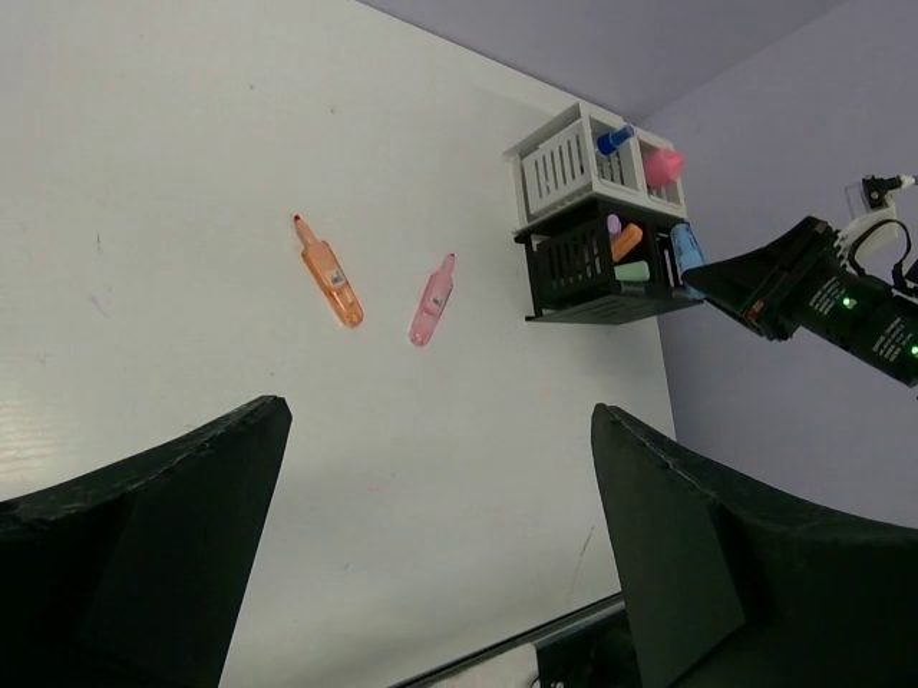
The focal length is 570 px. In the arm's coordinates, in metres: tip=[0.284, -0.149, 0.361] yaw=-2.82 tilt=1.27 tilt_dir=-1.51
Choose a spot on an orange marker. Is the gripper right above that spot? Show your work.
Orange marker: at (320, 258)
Going straight down, the gripper lands at: (155, 476)
Offset right in the image ≈ 0.106 m
Offset up in the image ≈ 0.201 m
Image right, in the arm's axes = (cos(yaw), sin(yaw)) = (cos(-2.82), sin(-2.82)) = (-0.949, -0.316)
Image up, in the arm's axes = (-sin(yaw), cos(yaw)) = (0.316, -0.949)
Move = offset right × image right + offset up × image up = 0.106 × (-0.949, -0.316) + 0.201 × (0.316, -0.949) = (-0.037, -0.224) m
New position = tip + move = (0.284, -0.149) + (-0.037, -0.224) = (0.247, -0.373) m
Length of the move = √((-0.037)² + (-0.224)²) = 0.227 m
Lined up (within 0.02 m)? 0.227 ≥ 0.02, so no
